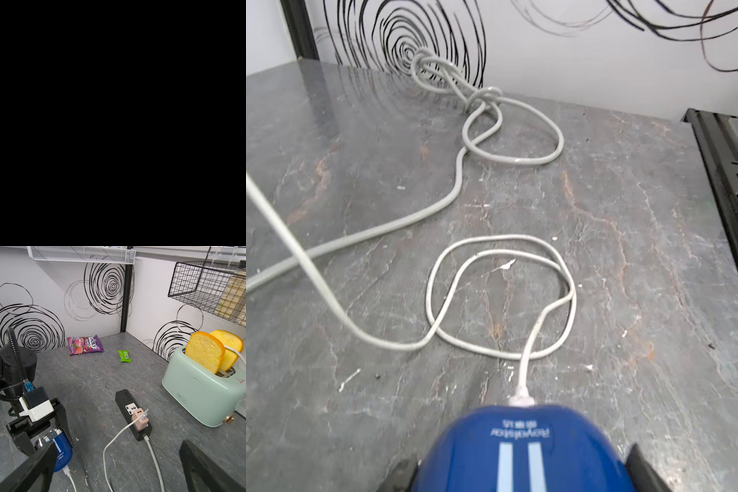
Estimate the straight-line distance from the gripper tips to the electric shaver at column 521, row 490. Give it in cm.

2.5cm.

